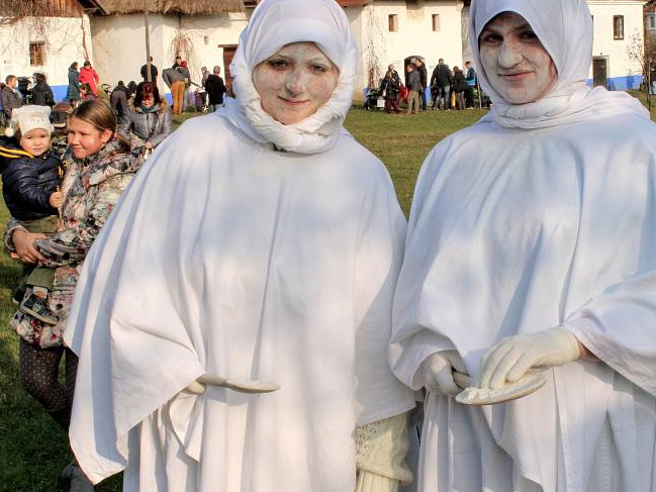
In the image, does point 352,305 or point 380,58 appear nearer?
point 352,305

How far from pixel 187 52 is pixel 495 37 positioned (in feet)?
108

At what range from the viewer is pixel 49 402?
193 inches

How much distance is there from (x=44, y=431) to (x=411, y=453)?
3387 mm

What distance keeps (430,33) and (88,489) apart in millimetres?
36068

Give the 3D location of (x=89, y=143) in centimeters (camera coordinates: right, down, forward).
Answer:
(-110, -47, 492)

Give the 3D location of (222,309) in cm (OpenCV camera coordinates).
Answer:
(-30, 18, 300)

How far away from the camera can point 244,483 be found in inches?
121

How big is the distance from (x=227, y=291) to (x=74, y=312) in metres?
0.54

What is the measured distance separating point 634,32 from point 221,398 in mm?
45031

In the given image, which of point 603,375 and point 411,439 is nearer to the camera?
point 603,375

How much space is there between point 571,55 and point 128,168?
242cm

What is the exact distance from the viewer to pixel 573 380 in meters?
2.76

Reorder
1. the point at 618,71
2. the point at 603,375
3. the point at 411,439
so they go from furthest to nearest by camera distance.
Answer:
1. the point at 618,71
2. the point at 411,439
3. the point at 603,375

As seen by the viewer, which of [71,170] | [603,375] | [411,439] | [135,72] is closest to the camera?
[603,375]

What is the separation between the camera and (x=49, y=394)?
4.86 meters

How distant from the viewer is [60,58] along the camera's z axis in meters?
34.5

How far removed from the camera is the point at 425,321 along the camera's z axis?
288 cm

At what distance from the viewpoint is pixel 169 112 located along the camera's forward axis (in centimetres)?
1405

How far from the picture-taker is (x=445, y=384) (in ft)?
9.37

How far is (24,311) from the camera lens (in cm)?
480

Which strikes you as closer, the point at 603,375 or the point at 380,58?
the point at 603,375

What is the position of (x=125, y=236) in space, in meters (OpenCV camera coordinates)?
(-0.59, -0.03, 3.09)
